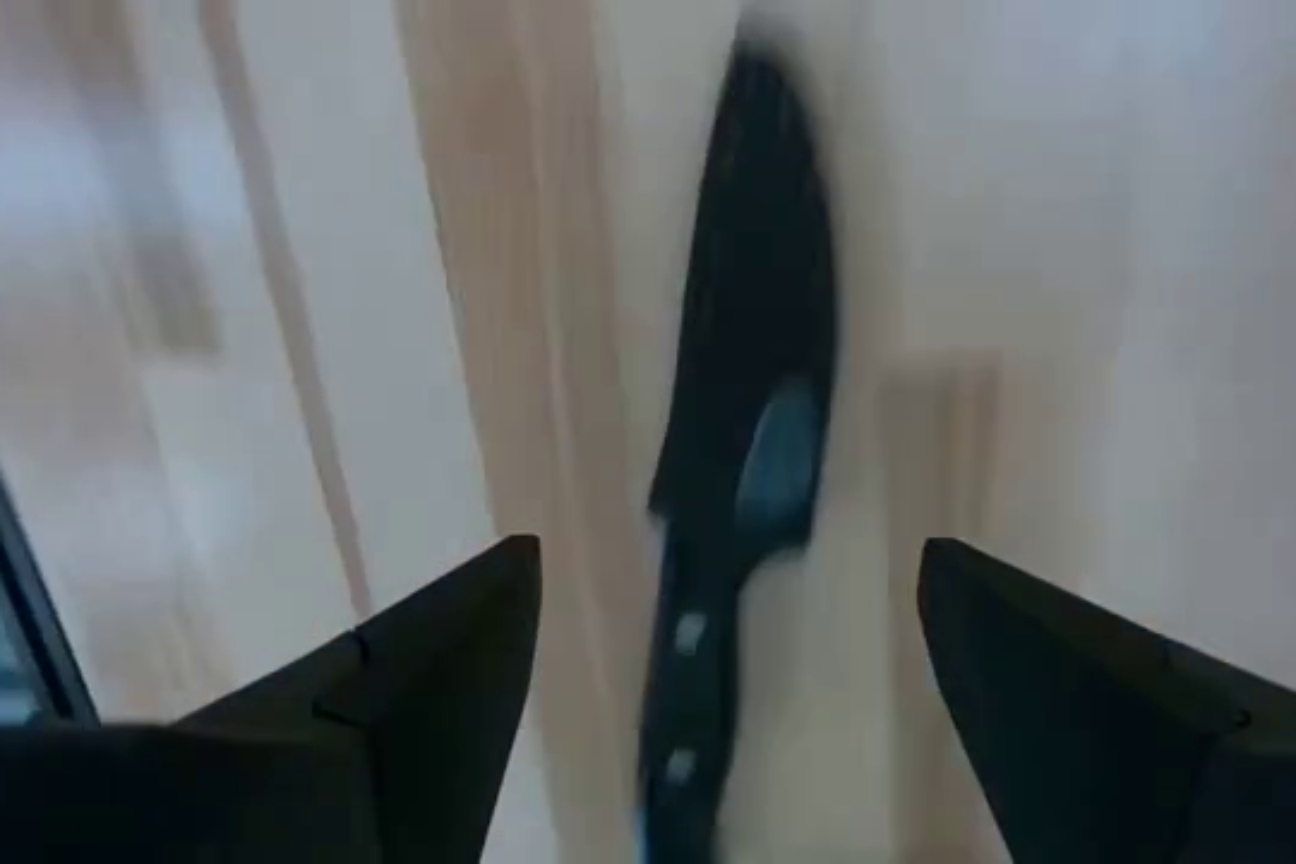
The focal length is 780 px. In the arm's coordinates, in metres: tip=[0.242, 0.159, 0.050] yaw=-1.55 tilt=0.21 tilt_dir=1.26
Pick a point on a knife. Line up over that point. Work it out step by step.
Knife: pixel (735, 483)
Going straight down, the gripper lands at: (759, 471)
Error right in the image ≈ -0.004 m
Error up in the image ≈ -0.003 m
Image right, in the arm's axes = (cos(yaw), sin(yaw)) = (cos(-1.55), sin(-1.55)) = (0.021, -1.000)
Image up, in the arm's axes = (-sin(yaw), cos(yaw)) = (1.000, 0.021)
Move = error right × image right + error up × image up = -0.004 × (0.021, -1.000) + (-0.003) × (1.000, 0.021) = (-0.003, 0.004) m
New position = tip + move = (0.242, 0.159) + (-0.003, 0.004) = (0.239, 0.163) m
Distance to move = √((-0.003)² + 0.004²) = 0.005 m
Lined up before moving (within 0.02 m)? 0.005 < 0.02, so yes
